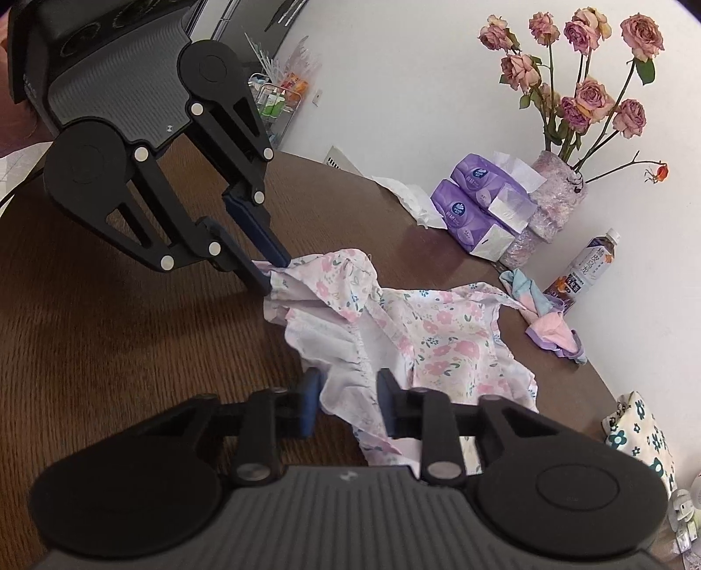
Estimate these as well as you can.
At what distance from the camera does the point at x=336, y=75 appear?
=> ~1314 mm
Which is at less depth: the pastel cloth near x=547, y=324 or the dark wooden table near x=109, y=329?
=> the dark wooden table
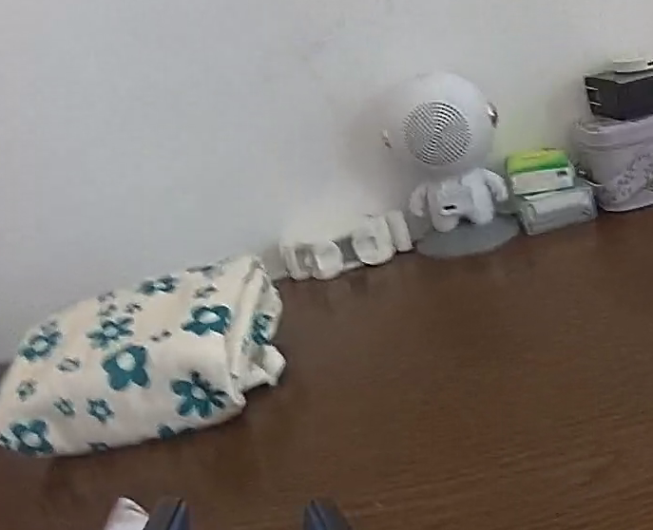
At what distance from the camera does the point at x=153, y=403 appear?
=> ~377 mm
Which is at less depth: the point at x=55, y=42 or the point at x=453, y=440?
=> the point at x=453, y=440
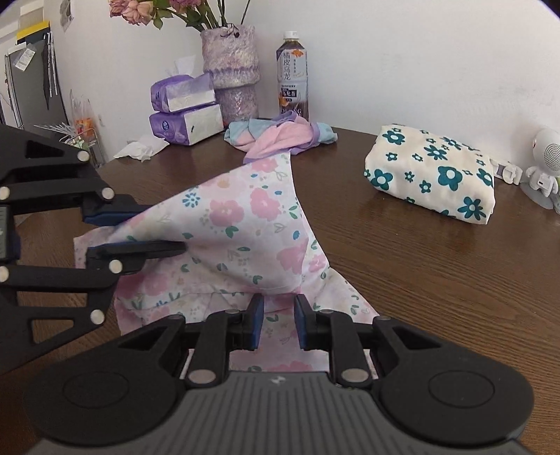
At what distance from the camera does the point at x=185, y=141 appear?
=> ~467 mm
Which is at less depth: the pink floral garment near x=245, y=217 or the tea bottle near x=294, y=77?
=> the pink floral garment
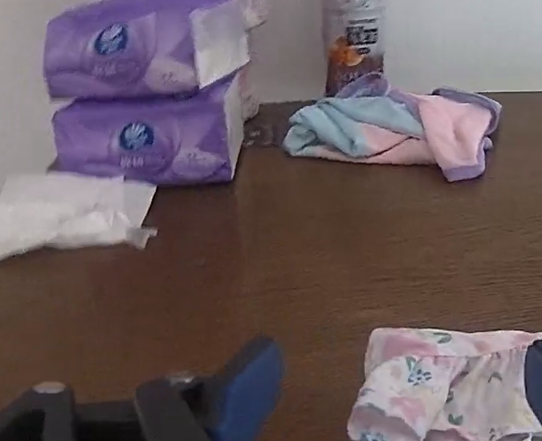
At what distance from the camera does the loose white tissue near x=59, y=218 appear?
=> ~402 mm
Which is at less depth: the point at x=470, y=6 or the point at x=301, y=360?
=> the point at x=301, y=360
